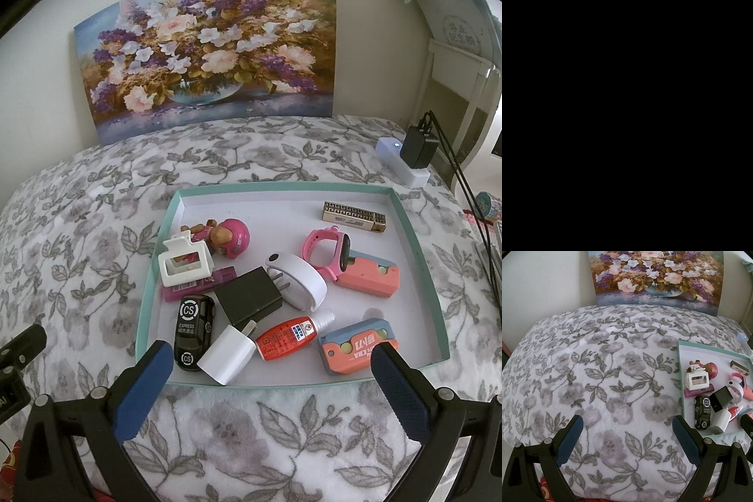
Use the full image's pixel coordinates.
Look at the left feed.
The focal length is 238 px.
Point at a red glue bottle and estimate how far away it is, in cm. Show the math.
Position in the image: (291, 337)
Edges: (258, 352), (334, 314)
Span in the image = sqrt((334 - 258)**2 + (352 - 314)**2) = 85 px
Actual span ~ 7.5 cm
Distance from the camera = focal length * actual span / span in the image = 238 * 7.5 / 85 = 21.0 cm
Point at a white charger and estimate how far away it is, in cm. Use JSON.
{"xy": [229, 354], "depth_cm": 17.2}
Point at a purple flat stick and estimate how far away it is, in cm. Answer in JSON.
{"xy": [198, 284], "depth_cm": 23.4}
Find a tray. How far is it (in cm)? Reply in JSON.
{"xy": [154, 271], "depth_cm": 23.3}
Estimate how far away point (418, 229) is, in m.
0.287
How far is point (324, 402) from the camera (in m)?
0.187
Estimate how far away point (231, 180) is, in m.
0.334
